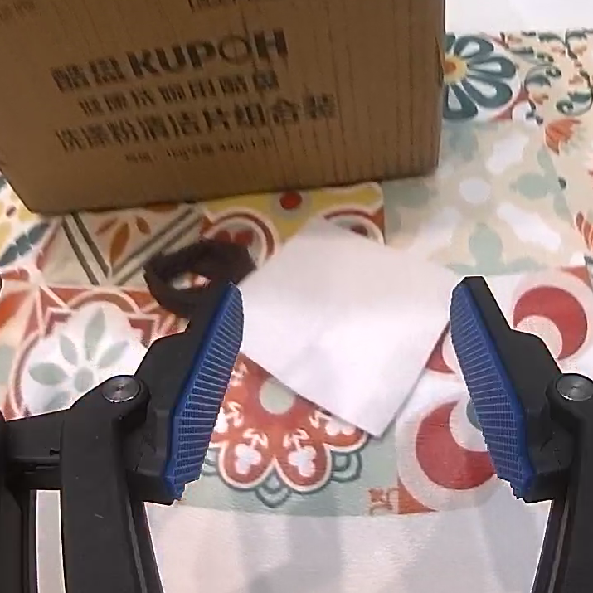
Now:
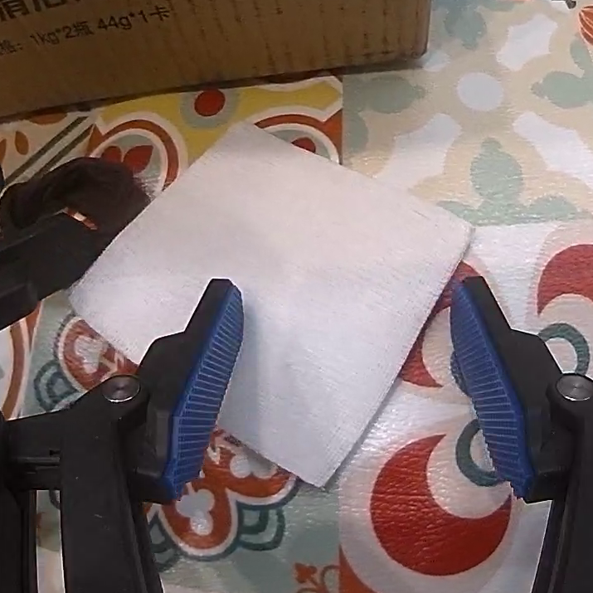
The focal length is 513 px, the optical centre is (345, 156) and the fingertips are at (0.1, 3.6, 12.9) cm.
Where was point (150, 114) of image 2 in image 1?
[248, 208]
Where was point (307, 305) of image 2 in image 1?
[358, 332]
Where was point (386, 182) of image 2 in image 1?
[412, 253]
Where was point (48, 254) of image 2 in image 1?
[198, 309]
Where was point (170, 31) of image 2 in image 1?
[270, 153]
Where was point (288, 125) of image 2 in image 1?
[347, 217]
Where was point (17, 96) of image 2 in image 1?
[140, 191]
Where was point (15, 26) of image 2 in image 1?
[155, 144]
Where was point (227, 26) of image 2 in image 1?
[309, 152]
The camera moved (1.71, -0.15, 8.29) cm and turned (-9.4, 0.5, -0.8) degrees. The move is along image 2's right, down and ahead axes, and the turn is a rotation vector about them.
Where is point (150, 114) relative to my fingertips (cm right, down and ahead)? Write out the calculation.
In image 1: (248, 208)
Lens distortion: too large to triangulate
Estimated depth ≈ 16.9 cm
Right of the camera ≈ -6.8 cm
Down from the camera ≈ -1.4 cm
Offset = (right, down, depth) − fingertips = (-6.8, -1.4, 16.9) − (0.1, 3.6, 12.9) = (-6.9, -5.0, 4.0) cm
Between the fingers? no
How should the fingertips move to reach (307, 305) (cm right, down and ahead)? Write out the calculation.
In image 1: (358, 332)
Lens distortion: too large to triangulate
Estimated depth ≈ 12.2 cm
Right of the camera ≈ -1.0 cm
Down from the camera ≈ 3.7 cm
Offset = (right, down, depth) − fingertips = (-1.0, 3.7, 12.2) − (0.1, 3.6, 12.9) = (-1.1, 0.1, -0.7) cm
Between the fingers? yes
